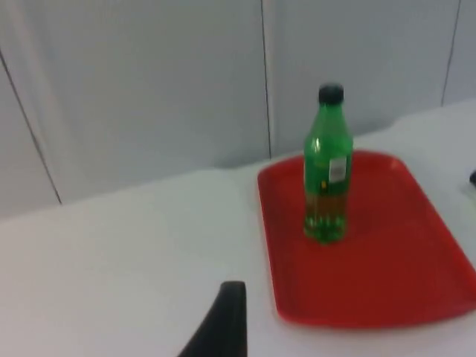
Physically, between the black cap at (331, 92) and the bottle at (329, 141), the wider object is the bottle.
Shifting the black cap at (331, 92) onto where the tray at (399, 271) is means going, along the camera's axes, 3.9 in to the right, 8.8 in down and 2.3 in forward.
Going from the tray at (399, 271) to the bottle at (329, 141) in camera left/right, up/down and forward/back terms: 3.9 in to the left, 6.6 in up and 1.7 in back.
